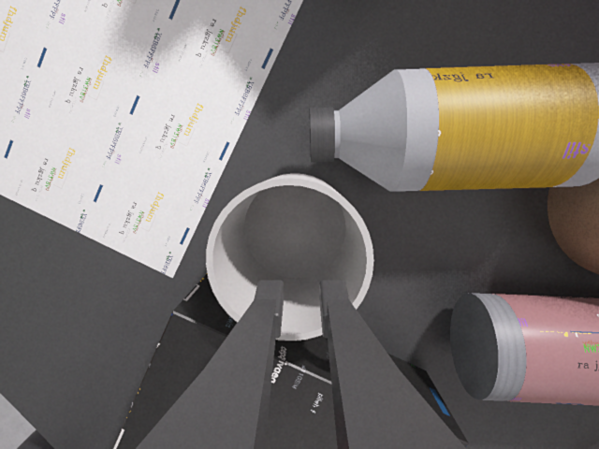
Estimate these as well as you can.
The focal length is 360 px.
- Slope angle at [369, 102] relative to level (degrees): 51
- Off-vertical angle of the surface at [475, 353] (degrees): 0
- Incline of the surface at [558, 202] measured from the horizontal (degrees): 87
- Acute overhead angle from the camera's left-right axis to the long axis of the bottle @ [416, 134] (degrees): 2
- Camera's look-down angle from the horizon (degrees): 80
